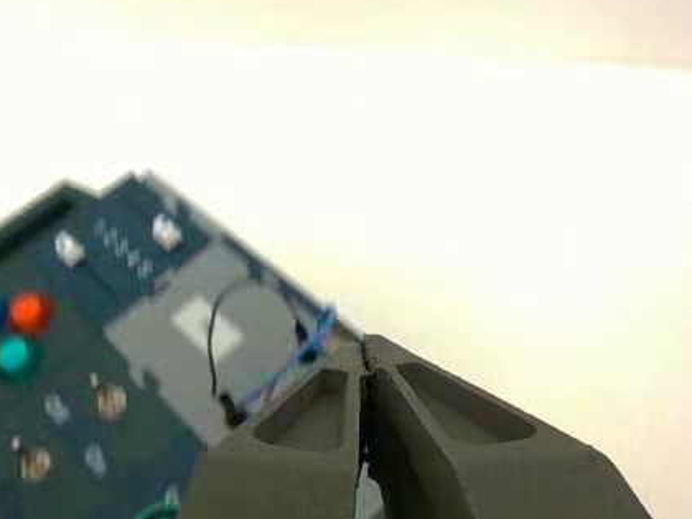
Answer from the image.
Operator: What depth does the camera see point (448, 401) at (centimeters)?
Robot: The camera is 10.5 centimeters from point (448, 401).
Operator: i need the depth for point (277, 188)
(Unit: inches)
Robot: The camera is 24.7 inches from point (277, 188).
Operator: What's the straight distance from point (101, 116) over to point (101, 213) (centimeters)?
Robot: approx 24.9 centimeters
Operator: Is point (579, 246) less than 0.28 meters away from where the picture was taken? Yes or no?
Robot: No.
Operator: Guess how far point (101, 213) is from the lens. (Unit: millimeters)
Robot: Roughly 515 millimeters from the viewpoint.
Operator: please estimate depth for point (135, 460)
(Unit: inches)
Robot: 15.4 inches or so.
